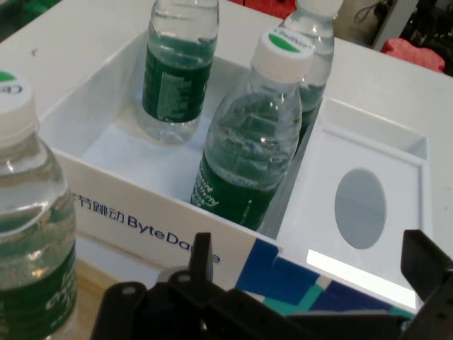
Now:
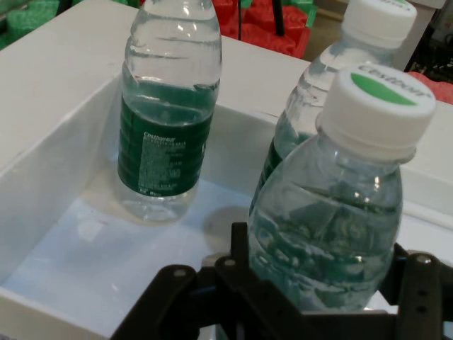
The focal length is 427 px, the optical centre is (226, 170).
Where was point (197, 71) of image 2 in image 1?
[200, 29]
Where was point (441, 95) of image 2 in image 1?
[420, 59]
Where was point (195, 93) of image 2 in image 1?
[199, 45]
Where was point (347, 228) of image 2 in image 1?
[280, 120]
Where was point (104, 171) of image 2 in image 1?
[130, 105]
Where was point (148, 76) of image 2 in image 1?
[167, 31]
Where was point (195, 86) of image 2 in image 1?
[199, 40]
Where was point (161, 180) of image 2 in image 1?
[173, 109]
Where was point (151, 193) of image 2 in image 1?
[166, 120]
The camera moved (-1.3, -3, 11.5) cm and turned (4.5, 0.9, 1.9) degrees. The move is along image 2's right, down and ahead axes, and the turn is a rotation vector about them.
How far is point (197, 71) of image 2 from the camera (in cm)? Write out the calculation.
Same point in image 1: (200, 29)
Lens distortion: small
With the camera's turn undone = (200, 29) rotated by (-4.5, -0.9, -1.9) degrees = (190, 66)
Parallax in x = 190 - 197 = -7 px, too small to triangulate
Depth by eye ≈ 24.6 cm
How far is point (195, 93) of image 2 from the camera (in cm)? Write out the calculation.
Same point in image 1: (199, 45)
Lens distortion: small
With the camera's turn undone = (199, 45) rotated by (-4.5, -0.9, -1.9) degrees = (189, 82)
Parallax in y = 82 - 93 = -11 px
Pixels from centre = 82 - 170 = -88 px
Depth = (focal length × move down - pixels from centre × move ahead) / parallax = (427 × (-3) - (-88) × 11.5) / (-11) = (-1281 - (-1012)) / (-11) = -269 / (-11) = 24.5 cm
